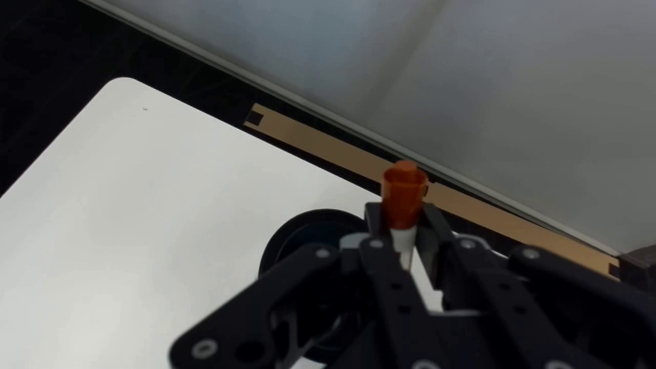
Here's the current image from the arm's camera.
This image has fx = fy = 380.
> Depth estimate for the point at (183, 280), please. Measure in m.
0.309 m
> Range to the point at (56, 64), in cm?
117.7 cm
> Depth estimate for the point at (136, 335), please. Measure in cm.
28.4 cm
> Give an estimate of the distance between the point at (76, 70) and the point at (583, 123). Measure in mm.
1521 mm
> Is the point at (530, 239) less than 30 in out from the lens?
no
